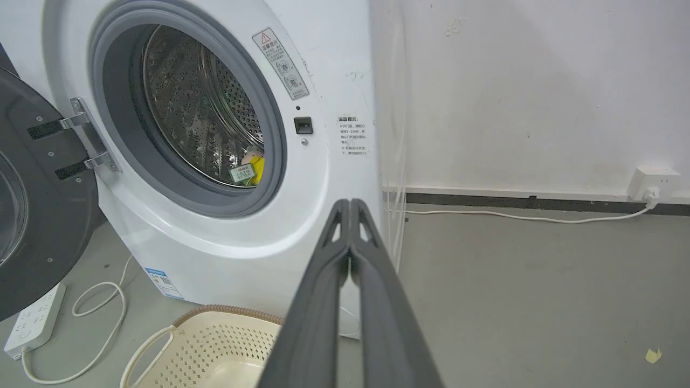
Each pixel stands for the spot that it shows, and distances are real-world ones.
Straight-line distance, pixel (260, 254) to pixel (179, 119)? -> Roughly 0.335m
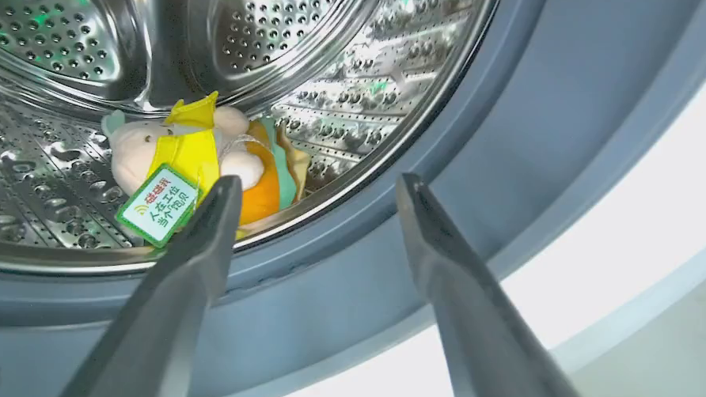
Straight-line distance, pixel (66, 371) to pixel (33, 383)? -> Roughly 0.012m
